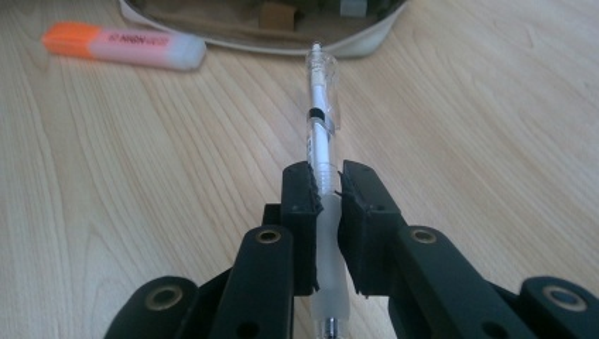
**Question:** What is the distance between the camera and the point at (434, 100)? Tell me briefly.
**Answer:** 18.1 centimetres, roughly.

**Question:** What is the distance between the camera and the point at (455, 62)? Tell me briefly.
**Answer:** 19.5 centimetres, roughly.

**Question:** What is the distance between the camera and the point at (182, 139)? Tell me briefly.
**Answer:** 18.2 centimetres, roughly.

**Question:** What is the distance between the camera and the point at (140, 160)? Tell me briefly.
**Answer:** 17.7 centimetres, roughly.

**Question:** What is the distance between the camera and the point at (122, 102)? Tell me briefly.
**Answer:** 19.9 centimetres, roughly.

**Question:** What is the distance between the camera and the point at (483, 143)? Tell me briefly.
**Answer:** 16.6 centimetres, roughly.

**Question:** Can you tell how far the point at (260, 201) is from the camera? Tell me briefly.
**Answer:** I'd estimate 15.9 centimetres.

**Question:** In the actual world, the point at (483, 143) is how far from the point at (260, 201)? Tell me briefly.
**Answer:** Straight line: 12.5 centimetres.

